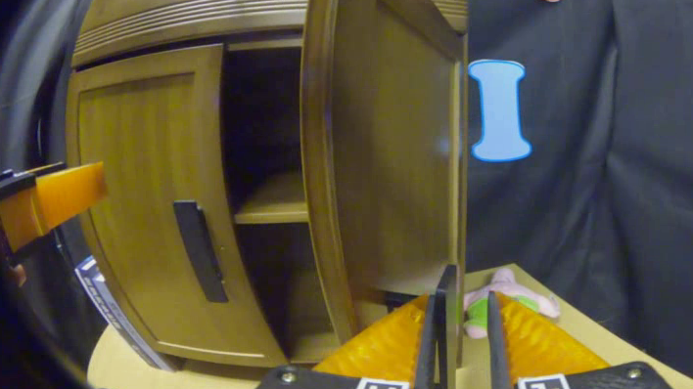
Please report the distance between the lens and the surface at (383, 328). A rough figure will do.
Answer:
Maybe 0.12 meters.
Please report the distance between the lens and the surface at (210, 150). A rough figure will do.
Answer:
Maybe 0.32 meters.
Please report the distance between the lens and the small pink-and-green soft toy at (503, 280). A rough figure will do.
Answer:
Maybe 0.68 meters.
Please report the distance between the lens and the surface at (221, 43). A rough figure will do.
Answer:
Maybe 0.30 meters.
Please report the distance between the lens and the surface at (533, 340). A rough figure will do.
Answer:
Maybe 0.09 meters.
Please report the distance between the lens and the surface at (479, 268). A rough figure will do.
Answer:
Maybe 0.87 meters.
